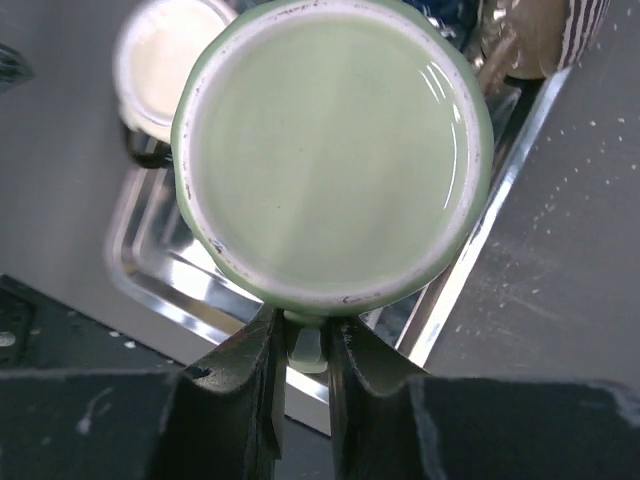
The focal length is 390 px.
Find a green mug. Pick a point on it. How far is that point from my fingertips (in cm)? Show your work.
Where the fingertips would meet: pixel (310, 296), depth ≈ 14.9 cm
Green mug: pixel (332, 135), depth ≈ 9.5 cm
Ahead = object depth − fingertip depth = 9.5 − 14.9 = -5.4 cm
Right of the fingertips ≈ 0.7 cm
Down from the fingertips ≈ -4.6 cm
Distance = √(ahead² + right² + down²) = √((-5.4)² + 0.7² + (-4.6)²) = 7.1 cm
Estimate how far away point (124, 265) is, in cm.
31.4
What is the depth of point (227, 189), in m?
0.097
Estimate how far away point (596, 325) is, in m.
0.251
